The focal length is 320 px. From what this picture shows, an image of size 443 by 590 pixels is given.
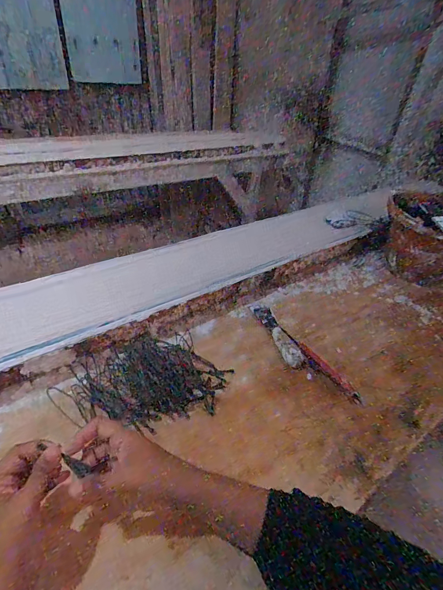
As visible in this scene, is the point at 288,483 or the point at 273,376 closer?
the point at 288,483

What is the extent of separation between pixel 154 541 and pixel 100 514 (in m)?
0.07

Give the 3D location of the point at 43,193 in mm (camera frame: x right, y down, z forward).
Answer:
(-688, -394, 1251)

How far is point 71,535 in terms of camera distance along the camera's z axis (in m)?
0.34

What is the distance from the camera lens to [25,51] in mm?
1715

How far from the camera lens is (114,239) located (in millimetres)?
1398

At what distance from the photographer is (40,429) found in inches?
17.03

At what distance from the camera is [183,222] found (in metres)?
1.29

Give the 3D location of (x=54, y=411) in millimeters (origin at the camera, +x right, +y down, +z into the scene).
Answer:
(-235, 165, 456)

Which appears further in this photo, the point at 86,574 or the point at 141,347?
the point at 141,347

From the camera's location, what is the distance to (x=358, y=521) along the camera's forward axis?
32.3 centimetres

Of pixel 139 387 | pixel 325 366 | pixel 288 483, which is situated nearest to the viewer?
pixel 288 483

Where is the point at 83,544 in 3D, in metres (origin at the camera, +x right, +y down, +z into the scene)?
(-0.144, 0.260, 0.338)

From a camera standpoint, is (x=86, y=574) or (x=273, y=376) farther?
(x=273, y=376)

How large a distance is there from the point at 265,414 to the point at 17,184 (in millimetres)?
1229

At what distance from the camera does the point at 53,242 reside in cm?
133.5

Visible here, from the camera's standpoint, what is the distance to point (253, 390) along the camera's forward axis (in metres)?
0.53

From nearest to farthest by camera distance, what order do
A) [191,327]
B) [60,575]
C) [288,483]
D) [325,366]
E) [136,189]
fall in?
[60,575] → [288,483] → [325,366] → [191,327] → [136,189]

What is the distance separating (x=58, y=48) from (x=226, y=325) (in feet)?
6.49

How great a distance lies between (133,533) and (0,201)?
124.1cm

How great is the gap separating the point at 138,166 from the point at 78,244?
0.43m

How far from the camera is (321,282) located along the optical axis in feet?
2.59

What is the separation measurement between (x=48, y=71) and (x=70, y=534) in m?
2.22
